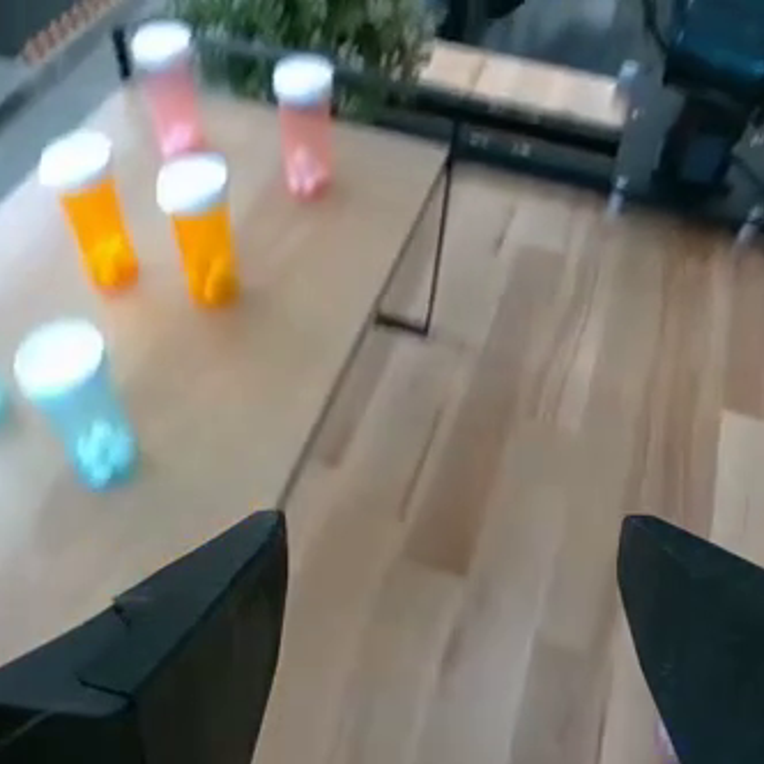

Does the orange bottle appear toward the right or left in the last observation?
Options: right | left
left
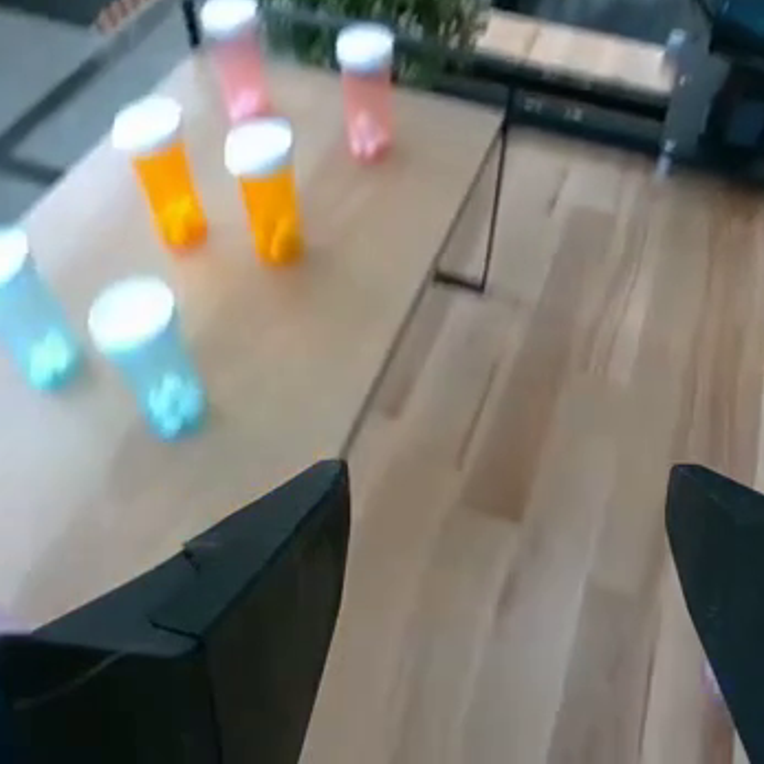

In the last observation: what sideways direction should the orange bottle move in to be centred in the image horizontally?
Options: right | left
right
